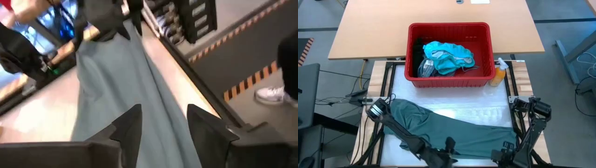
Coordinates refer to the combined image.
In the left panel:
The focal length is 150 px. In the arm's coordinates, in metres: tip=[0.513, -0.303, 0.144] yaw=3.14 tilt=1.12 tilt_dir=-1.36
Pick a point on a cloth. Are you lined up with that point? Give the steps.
Cloth: pixel (120, 80)
Going straight down, the gripper lands at: (199, 161)
Gap right in the picture ≈ -0.143 m
Gap up in the picture ≈ 0.193 m
Picture right, in the arm's axes = (cos(yaw), sin(yaw)) = (cos(3.14), sin(3.14)) = (-1.000, 0.002)
Picture up, in the arm's axes = (-sin(yaw), cos(yaw)) = (-0.002, -1.000)
Move = gap right · picture right + gap up · picture up = -0.143 · (-1.000, 0.002) + 0.193 · (-0.002, -1.000) = (0.143, -0.193) m
New position = tip + move = (0.513, -0.303) + (0.143, -0.193) = (0.656, -0.496) m
Length of the move = √(0.143² + (-0.193)²) = 0.240 m
Lined up (within 0.02 m)? 0.240 ≥ 0.02, so no
